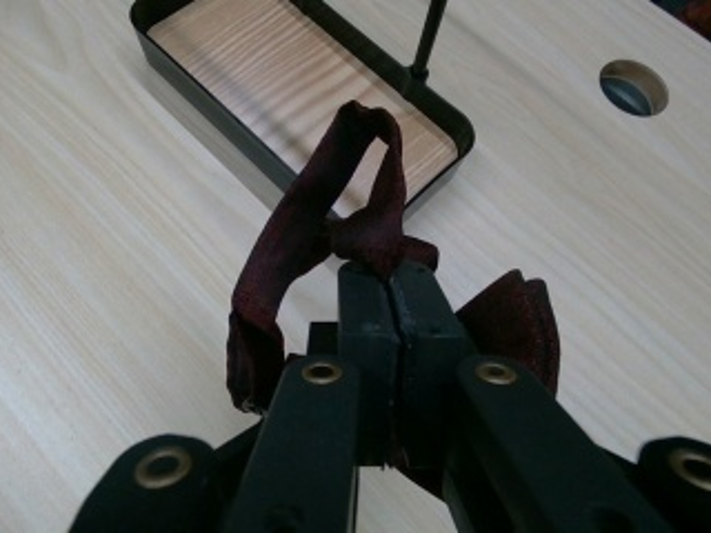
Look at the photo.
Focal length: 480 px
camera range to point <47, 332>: 23.3 cm.
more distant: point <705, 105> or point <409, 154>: Point <705, 105>.
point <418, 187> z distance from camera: 28.1 cm.
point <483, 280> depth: 27.3 cm.
